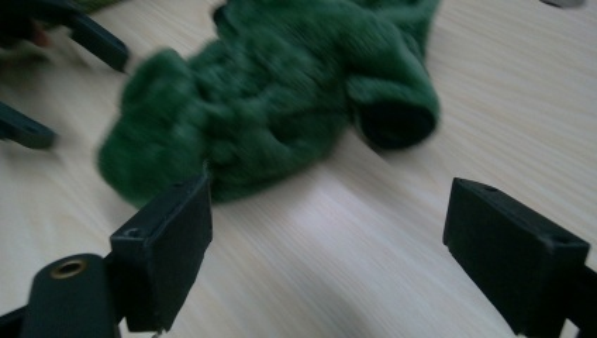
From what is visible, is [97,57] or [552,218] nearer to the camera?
[552,218]

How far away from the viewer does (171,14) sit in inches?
11.20

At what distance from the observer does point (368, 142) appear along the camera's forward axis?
0.666 ft

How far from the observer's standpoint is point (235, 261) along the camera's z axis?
161 millimetres

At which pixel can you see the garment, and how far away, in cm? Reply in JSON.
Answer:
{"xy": [280, 99], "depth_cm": 16.5}

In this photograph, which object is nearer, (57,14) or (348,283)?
(348,283)

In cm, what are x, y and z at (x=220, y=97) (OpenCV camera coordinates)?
(-4.1, -3.8, 16.4)

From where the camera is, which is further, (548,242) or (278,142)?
(278,142)

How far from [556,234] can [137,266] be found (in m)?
0.087

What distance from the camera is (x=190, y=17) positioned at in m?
0.281

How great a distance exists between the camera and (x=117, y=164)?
15.3 cm

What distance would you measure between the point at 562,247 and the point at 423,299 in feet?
0.336

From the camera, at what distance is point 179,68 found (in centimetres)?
16.2

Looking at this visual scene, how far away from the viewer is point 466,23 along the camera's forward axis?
276mm

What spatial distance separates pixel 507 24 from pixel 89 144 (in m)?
0.356

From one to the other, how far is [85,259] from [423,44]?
9.14 inches

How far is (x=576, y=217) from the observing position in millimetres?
174

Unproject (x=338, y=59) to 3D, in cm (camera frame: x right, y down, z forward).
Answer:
(2.3, -6.0, 17.0)
